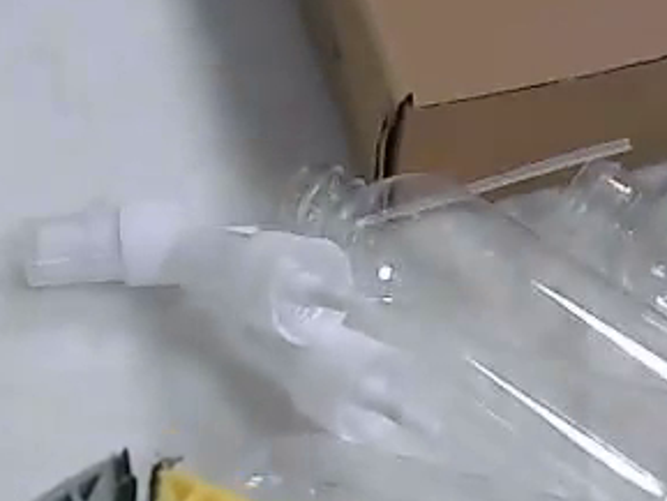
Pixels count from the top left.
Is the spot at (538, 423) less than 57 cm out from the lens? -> yes
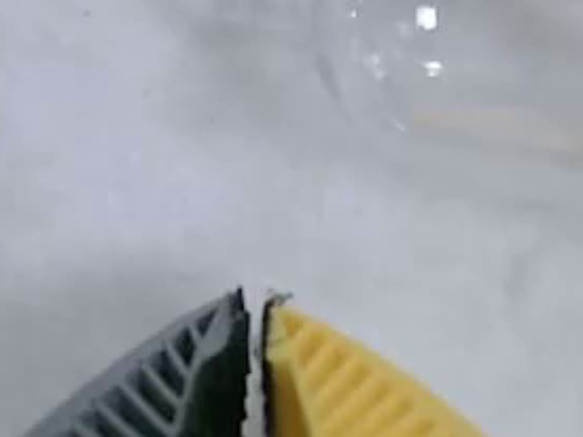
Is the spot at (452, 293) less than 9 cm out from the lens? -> no
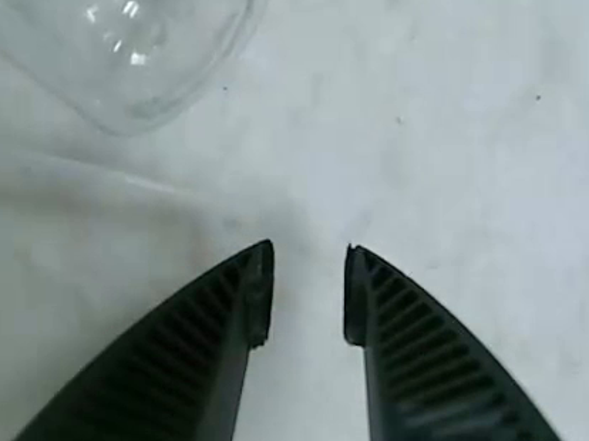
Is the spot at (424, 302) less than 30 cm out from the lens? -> yes
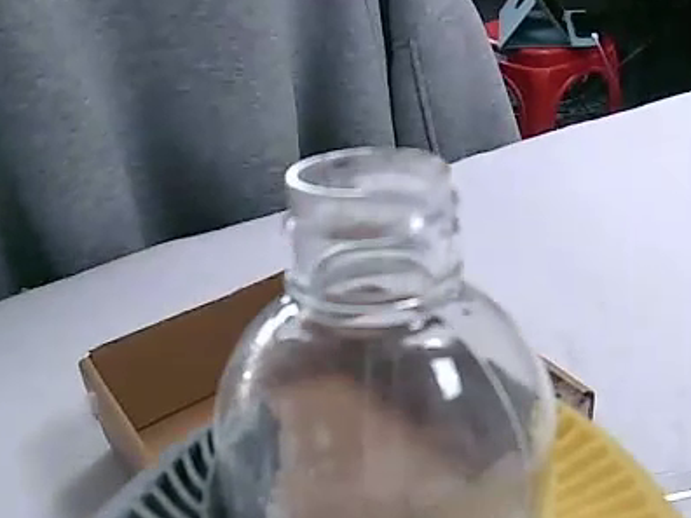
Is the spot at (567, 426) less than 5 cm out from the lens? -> no
